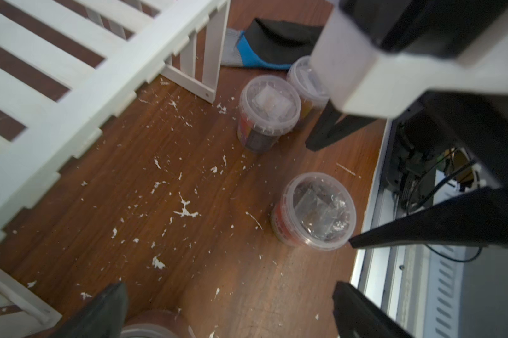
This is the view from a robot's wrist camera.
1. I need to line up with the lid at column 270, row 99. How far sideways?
Right by 0.055 metres.
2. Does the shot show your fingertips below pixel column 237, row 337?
No.
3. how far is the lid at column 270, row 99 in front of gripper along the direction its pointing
0.192 metres.
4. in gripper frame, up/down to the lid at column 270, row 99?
Up by 0.042 metres.
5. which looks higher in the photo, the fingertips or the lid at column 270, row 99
The lid at column 270, row 99.
